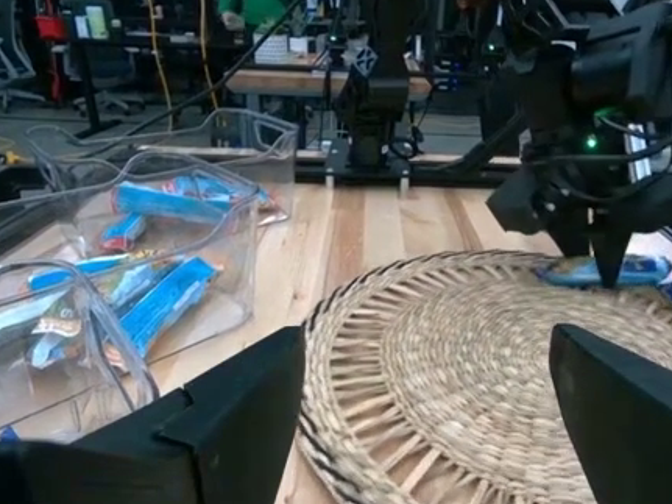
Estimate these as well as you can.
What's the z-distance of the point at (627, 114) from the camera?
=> 0.343 m
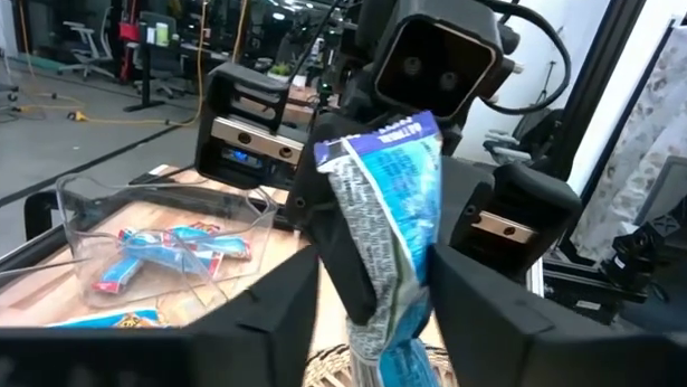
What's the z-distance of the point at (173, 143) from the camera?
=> 3.309 m
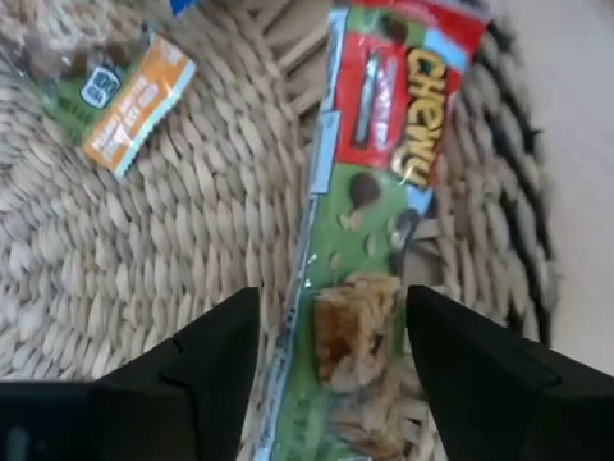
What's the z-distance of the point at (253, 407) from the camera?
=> 0.114 m
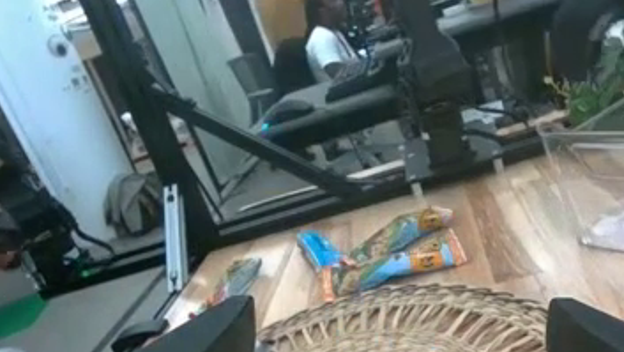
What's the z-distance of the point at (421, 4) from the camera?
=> 0.684 m
